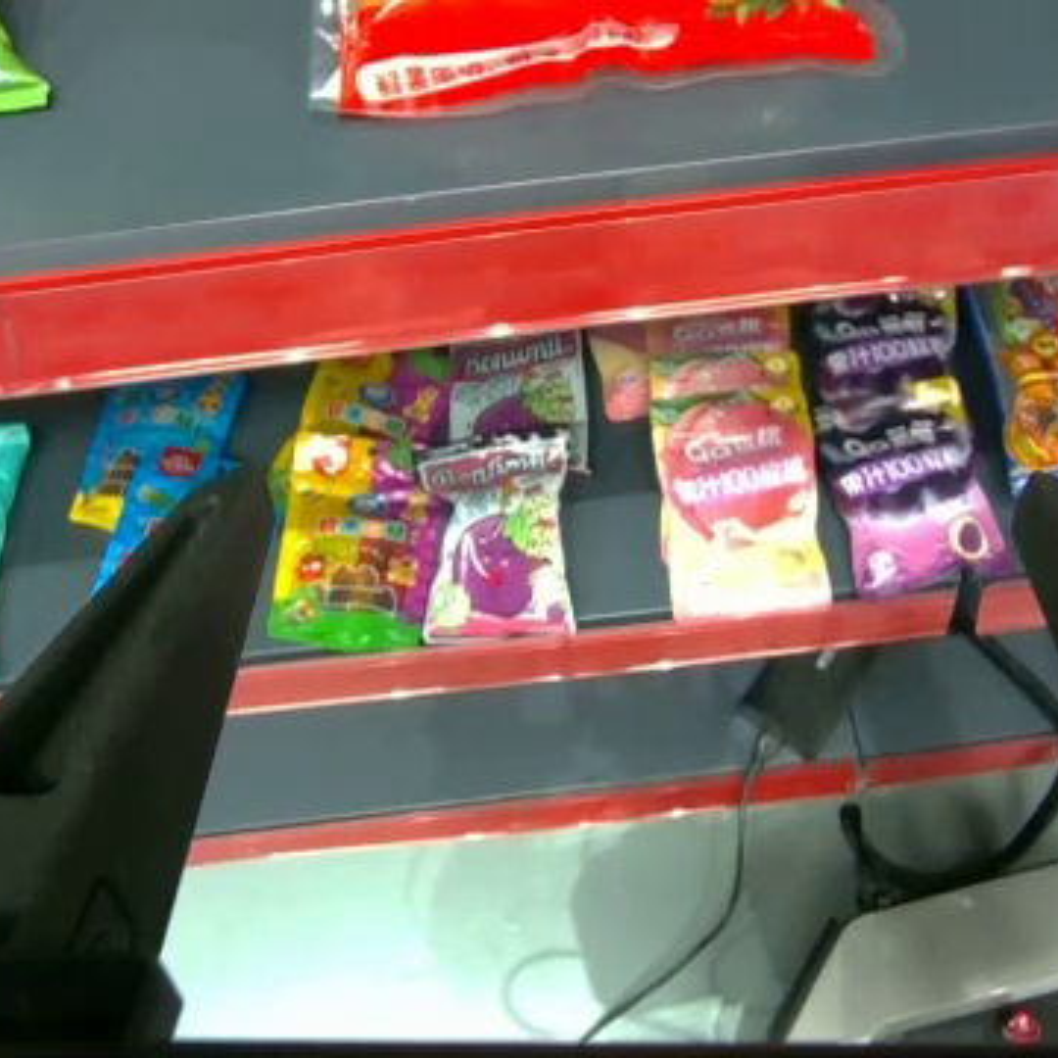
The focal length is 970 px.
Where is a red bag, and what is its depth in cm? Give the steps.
Position in the image: (433, 57)
Edge pixels: (330, 58), (880, 58)
Size in the image = 880 - 330 = 550 px
Actual size ≈ 18.3 cm
Distance = focal length * actual size / size in the image = 970 * 18.3 / 550 = 32.3 cm
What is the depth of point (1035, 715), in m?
1.04
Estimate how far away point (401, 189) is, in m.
0.30
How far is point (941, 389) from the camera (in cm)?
71.9
